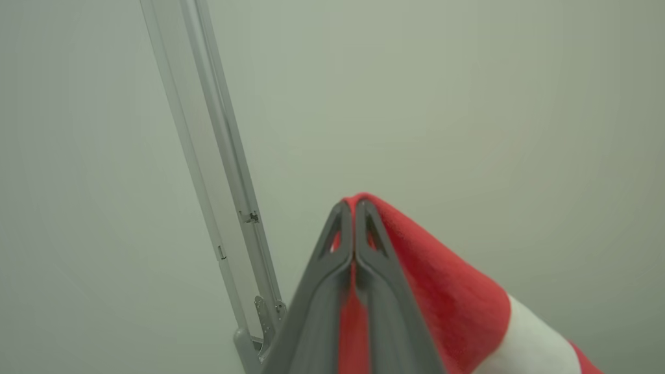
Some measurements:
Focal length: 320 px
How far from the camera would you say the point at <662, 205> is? Close to 14.8 inches.
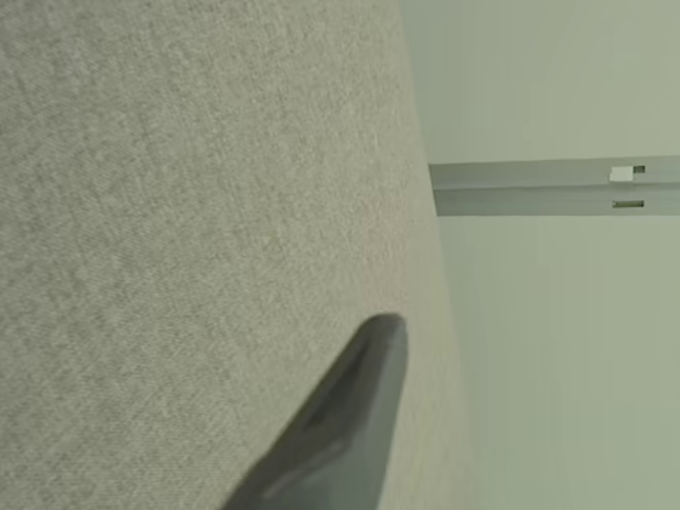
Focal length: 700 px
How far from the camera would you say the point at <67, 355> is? Close to 6.8 inches.
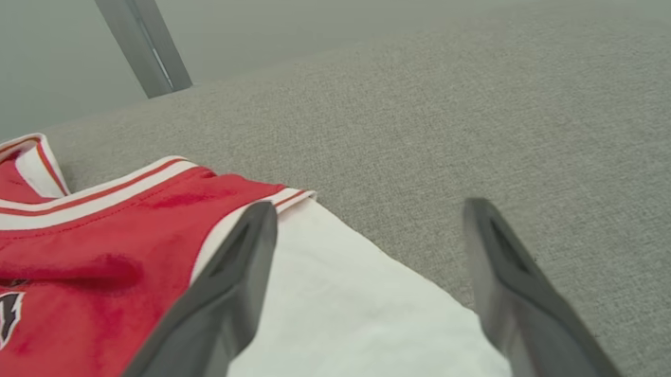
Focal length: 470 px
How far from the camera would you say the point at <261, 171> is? Close to 10.9 inches.
